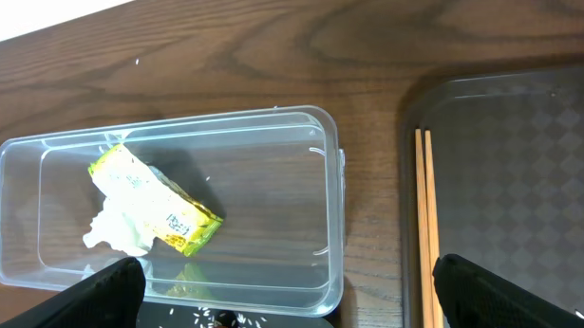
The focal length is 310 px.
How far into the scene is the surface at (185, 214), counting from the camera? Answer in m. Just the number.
0.298
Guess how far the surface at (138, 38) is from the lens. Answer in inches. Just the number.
14.5
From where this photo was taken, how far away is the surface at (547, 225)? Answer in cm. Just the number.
23.4
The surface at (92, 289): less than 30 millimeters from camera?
no
